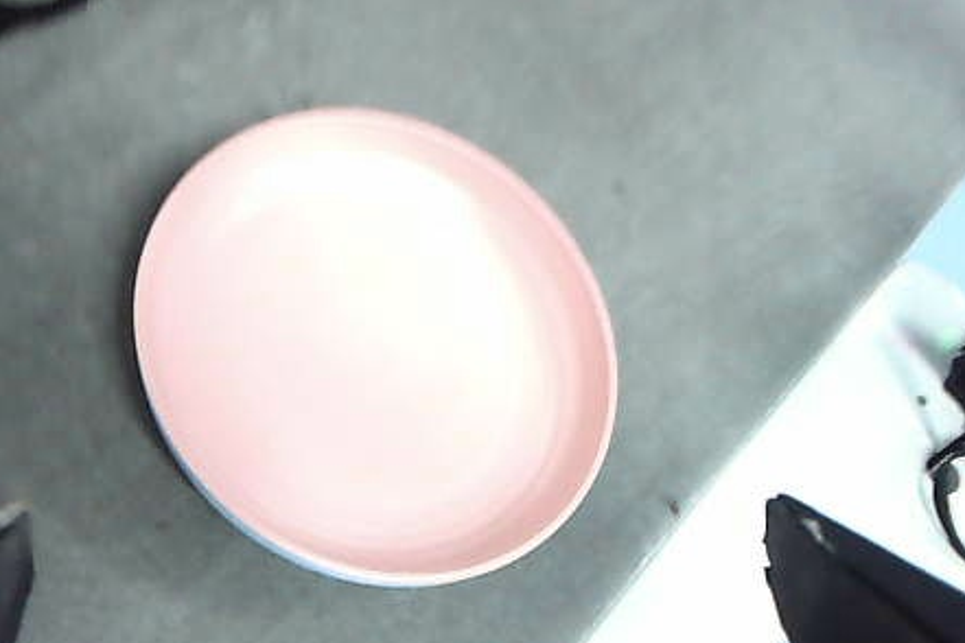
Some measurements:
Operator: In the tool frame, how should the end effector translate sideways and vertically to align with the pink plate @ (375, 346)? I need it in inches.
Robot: You'd move 0.5 in left and 3.9 in down.
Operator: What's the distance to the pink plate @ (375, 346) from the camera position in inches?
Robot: Its depth is about 16.6 in.
